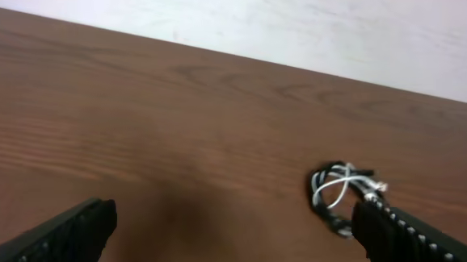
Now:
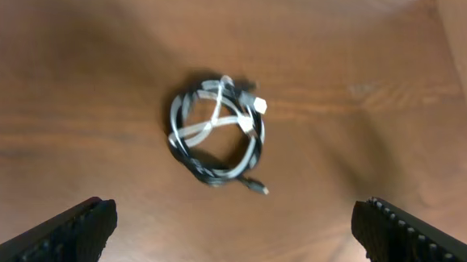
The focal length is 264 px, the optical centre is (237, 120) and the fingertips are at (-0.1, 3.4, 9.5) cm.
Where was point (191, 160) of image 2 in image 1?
[329, 213]
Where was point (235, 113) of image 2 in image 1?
[360, 190]
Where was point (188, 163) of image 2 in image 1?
[327, 215]
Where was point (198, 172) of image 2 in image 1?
[335, 223]
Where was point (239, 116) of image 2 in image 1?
[365, 191]
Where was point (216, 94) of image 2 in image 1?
[343, 176]
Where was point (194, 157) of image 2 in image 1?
[331, 212]
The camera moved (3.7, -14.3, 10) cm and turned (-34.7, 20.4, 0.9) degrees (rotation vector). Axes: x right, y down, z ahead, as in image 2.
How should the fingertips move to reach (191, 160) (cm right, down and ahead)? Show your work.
Match in image 1: (329, 213)
Lens distortion: small
With the camera's turn undone = (329, 213) rotated by (34.7, -20.4, -0.9) degrees = (228, 45)
Shift in y = 45 - 160 = -115 px
Pixels from centre = 45 - 120 = -75 px
Depth = (focal length * move down - pixels from centre * move ahead) / shift = (264 * (-14.3) - (-75) * 10) / (-115) = (-3775.2 - (-750)) / (-115) = -3025.2 / (-115) = 26.3 cm
Right of the camera = (x - centre x) * depth / focal length = (191 - 237) * 26.3 / 264 = -4.6 cm
Down from the camera = (y - centre y) * depth / focal length = (160 - 120) * 26.3 / 264 = 4.0 cm
Offset = (right, down, depth) - fingertips = (-4.6, 4.0, 26.3) - (-0.1, 3.4, 9.5) = (-4.5, 0.6, 16.8) cm
Between the fingers? no
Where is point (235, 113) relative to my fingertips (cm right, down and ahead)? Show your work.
Match in image 1: (360, 190)
Lens distortion: small
With the camera's turn undone = (360, 190) rotated by (34.7, -20.4, -0.9) degrees = (257, 23)
Shift in y = 23 - 113 = -90 px
Pixels from centre = 23 - 120 = -97 px
Depth = (focal length * move down - pixels from centre * move ahead) / shift = (264 * (-14.3) - (-97) * 10) / (-90) = (-3775.2 - (-970)) / (-90) = -2805.2 / (-90) = 31.2 cm
Right of the camera = (x - centre x) * depth / focal length = (235 - 237) * 31.2 / 264 = -0.2 cm
Down from the camera = (y - centre y) * depth / focal length = (113 - 120) * 31.2 / 264 = -0.8 cm
Offset = (right, down, depth) - fingertips = (-0.2, -0.8, 31.2) - (-0.1, 3.4, 9.5) = (-0.1, -4.2, 21.7) cm
Between the fingers? no
